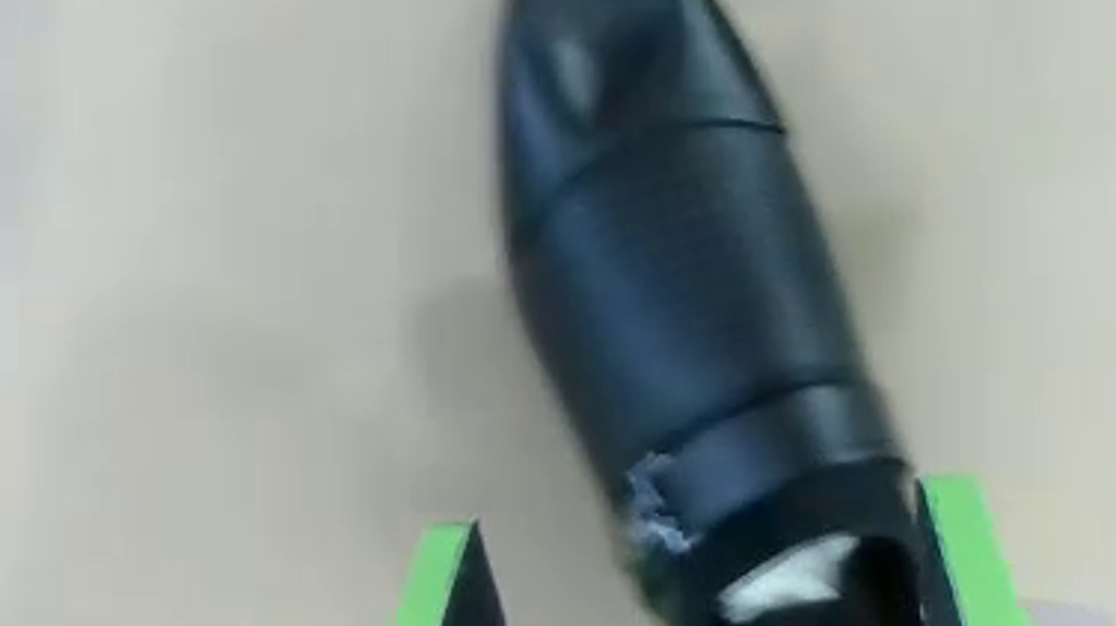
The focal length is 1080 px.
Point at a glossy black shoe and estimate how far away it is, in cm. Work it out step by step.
Location: (672, 271)
Edges: (573, 426), (849, 324)
Apparent size = √((849 - 573)² + (426 - 324)²) = 294 px
Real size ≈ 8.0 cm
Distance from the camera = focal length · real size / apparent size = 1080 · 8.0 / 294 = 29.4 cm
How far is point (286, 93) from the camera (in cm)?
30.6
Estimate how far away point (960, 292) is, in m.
0.347
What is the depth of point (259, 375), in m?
0.320
